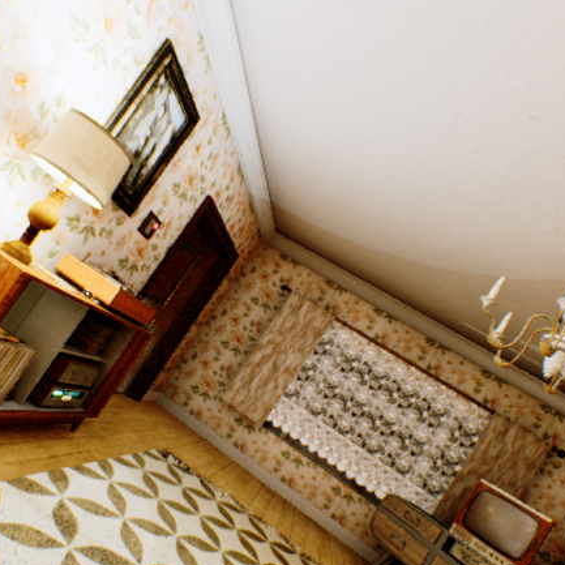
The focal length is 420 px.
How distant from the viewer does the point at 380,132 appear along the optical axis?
3.38 m

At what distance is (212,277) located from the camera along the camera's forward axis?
5670 millimetres

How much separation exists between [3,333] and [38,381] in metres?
0.43

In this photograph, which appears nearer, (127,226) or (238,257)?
(127,226)

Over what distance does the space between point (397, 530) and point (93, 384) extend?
3664mm

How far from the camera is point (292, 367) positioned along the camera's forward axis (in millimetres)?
5931

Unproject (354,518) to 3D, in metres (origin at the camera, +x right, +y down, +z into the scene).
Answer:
(0.95, 3.16, 5.37)

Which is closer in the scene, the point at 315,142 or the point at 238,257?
the point at 315,142

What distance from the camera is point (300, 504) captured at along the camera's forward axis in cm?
545

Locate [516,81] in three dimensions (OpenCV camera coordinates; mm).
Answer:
(1195, -1023, 2467)

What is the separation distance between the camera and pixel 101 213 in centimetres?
306

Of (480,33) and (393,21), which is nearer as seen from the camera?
(480,33)

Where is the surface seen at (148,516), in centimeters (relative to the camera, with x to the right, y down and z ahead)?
(-88, 152, 248)

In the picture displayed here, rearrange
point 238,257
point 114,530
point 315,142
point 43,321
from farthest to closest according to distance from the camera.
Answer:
point 238,257
point 315,142
point 43,321
point 114,530

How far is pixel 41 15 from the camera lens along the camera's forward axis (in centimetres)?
206

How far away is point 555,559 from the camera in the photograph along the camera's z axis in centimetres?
512

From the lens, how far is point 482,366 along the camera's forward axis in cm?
585

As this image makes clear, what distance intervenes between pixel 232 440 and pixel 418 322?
3.12 metres

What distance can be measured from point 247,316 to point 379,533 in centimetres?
334

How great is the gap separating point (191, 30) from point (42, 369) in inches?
97.9

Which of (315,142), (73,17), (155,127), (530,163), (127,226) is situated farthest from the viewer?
(315,142)

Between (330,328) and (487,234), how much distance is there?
287cm

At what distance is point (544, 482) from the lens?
17.7 ft
